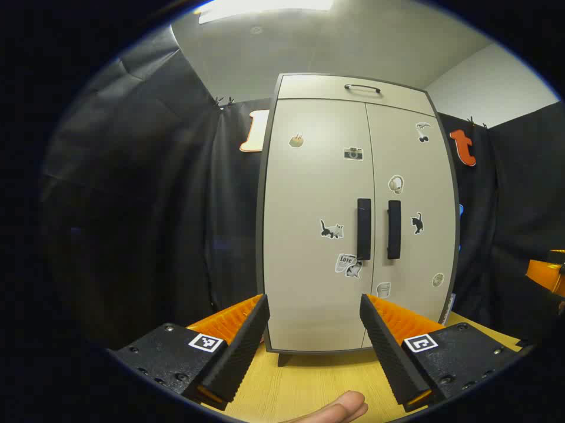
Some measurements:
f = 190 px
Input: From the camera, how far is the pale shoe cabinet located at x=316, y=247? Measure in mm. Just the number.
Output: 383
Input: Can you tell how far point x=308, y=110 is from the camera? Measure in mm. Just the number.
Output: 416
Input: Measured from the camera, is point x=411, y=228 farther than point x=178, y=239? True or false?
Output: False
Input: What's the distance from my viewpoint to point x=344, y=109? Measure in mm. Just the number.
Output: 405
